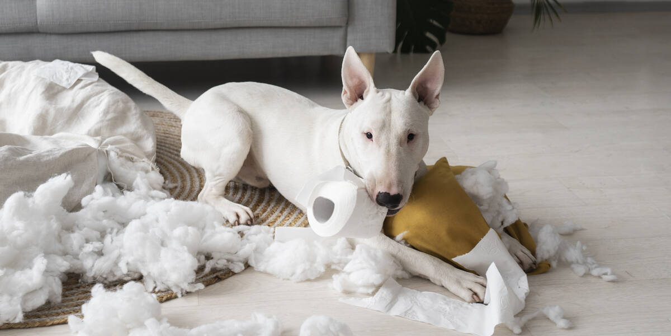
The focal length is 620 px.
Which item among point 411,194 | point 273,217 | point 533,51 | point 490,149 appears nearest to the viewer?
point 411,194

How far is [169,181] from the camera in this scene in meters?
2.13

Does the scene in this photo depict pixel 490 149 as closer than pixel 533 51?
Yes

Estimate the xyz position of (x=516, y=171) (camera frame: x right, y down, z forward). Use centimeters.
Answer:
(66, 1, 229)

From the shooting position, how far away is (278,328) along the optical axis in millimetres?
1364

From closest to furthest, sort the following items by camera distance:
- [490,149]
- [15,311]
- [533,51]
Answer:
[15,311], [490,149], [533,51]

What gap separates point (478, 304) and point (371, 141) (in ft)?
1.51

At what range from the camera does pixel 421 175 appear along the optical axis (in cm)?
169

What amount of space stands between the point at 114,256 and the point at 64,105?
34.9 inches

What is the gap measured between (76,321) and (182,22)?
1.71 meters

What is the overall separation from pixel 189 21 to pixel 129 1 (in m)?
0.26

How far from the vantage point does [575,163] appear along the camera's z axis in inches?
93.7

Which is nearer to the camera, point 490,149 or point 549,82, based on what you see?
point 490,149

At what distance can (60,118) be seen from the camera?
217 centimetres

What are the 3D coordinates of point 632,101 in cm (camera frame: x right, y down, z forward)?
(150, -34, 316)

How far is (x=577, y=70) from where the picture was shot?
12.3ft

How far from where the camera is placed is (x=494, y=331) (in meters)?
1.40

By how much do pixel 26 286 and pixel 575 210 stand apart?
1577 mm

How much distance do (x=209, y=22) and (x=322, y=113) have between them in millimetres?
1162

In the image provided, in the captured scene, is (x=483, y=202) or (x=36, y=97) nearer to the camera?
(x=483, y=202)

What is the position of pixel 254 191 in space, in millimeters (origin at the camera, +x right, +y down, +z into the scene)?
(-272, 80, 2100)

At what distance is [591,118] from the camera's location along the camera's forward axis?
2.92 metres

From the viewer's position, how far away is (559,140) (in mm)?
2625
